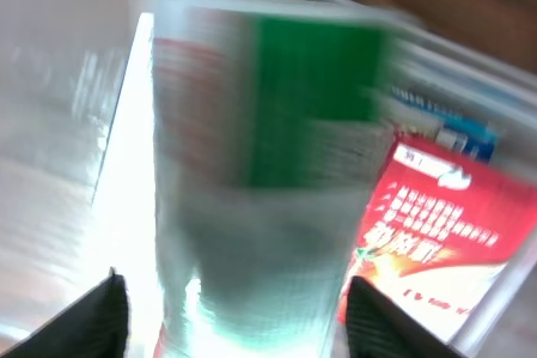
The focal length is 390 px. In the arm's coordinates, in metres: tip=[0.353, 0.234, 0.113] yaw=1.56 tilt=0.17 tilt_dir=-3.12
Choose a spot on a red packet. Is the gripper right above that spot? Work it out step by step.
Red packet: pixel (452, 214)
Where the gripper would land: (238, 172)
Error right in the picture ≈ 0.081 m
Error up in the picture ≈ 0.004 m
Picture right, in the arm's axes = (cos(yaw), sin(yaw)) = (cos(1.56), sin(1.56)) = (0.011, 1.000)
Picture up, in the arm's axes = (-sin(yaw), cos(yaw)) = (-1.000, 0.011)
Move = error right × picture right + error up × picture up = 0.081 × (0.011, 1.000) + 0.004 × (-1.000, 0.011) = (-0.003, 0.081) m
Target = tip + move = (0.353, 0.234) + (-0.003, 0.081) = (0.350, 0.315) m
Distance to move = √((-0.003)² + 0.081²) = 0.081 m
Lined up (within 0.02 m)? 0.081 ≥ 0.02, so no
